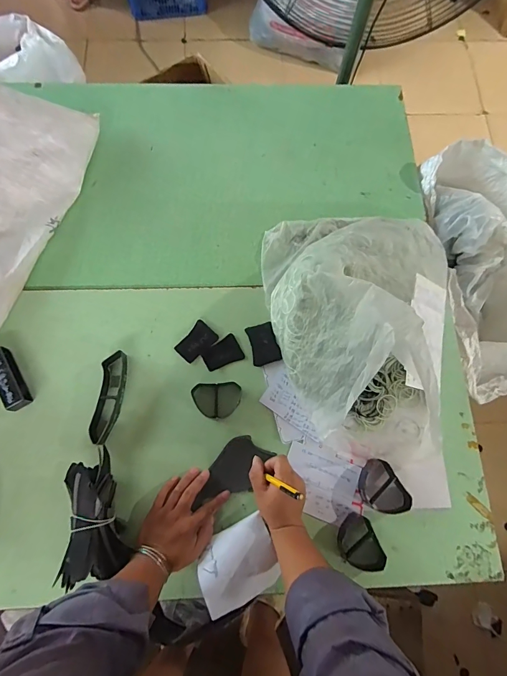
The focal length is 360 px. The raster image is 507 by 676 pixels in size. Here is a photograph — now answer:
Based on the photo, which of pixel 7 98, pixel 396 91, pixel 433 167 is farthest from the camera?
pixel 396 91

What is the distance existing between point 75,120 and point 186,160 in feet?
0.756

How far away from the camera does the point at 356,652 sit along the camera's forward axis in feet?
1.194

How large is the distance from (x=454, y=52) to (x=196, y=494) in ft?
8.392

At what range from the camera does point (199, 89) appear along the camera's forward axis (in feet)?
2.781

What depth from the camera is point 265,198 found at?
2.523ft

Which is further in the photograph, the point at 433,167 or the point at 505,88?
the point at 505,88

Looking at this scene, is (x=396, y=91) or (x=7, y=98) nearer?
(x=7, y=98)

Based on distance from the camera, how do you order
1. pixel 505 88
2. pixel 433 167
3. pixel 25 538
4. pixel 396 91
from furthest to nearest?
pixel 505 88, pixel 396 91, pixel 433 167, pixel 25 538

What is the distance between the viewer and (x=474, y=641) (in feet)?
3.916

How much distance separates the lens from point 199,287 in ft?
2.315

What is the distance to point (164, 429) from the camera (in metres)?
0.630

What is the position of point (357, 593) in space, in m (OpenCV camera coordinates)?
(0.123, 0.304, 0.424)

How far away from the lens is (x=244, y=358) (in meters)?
0.665

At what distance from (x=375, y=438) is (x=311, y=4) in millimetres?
2113

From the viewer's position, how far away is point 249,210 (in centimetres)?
75.9

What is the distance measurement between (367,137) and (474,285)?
16.23 inches

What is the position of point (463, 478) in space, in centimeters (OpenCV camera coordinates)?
(36.5, 24.5, 62.0)

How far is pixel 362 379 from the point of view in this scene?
0.515 meters

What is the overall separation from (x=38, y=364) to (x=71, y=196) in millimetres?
357

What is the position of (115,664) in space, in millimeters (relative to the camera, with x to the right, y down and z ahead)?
(-128, 304, 332)

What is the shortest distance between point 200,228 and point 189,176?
0.437 feet

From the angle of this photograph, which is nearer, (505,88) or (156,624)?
(156,624)
